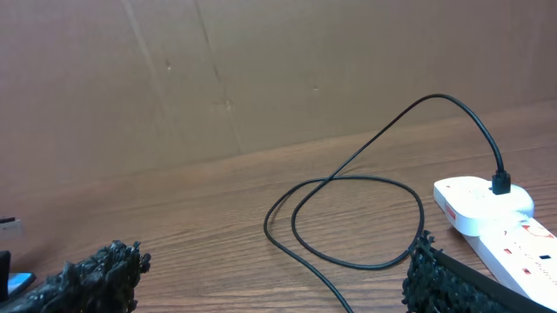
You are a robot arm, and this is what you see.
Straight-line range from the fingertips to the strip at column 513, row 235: 28.5 cm.
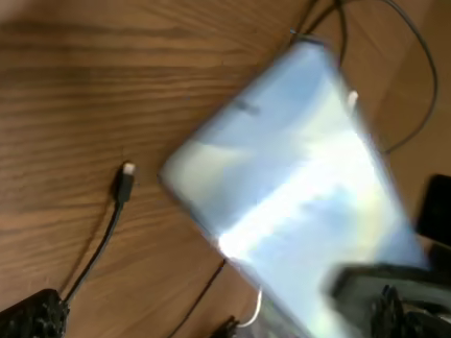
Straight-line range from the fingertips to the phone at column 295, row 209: 5.0 cm.
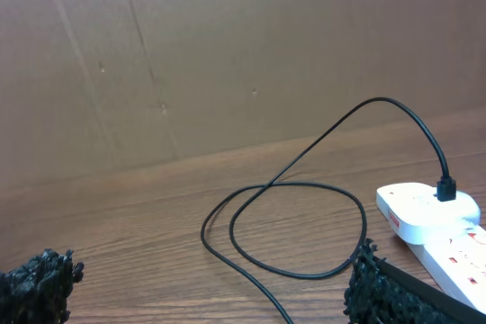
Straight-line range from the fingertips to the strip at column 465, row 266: 26.9 cm.
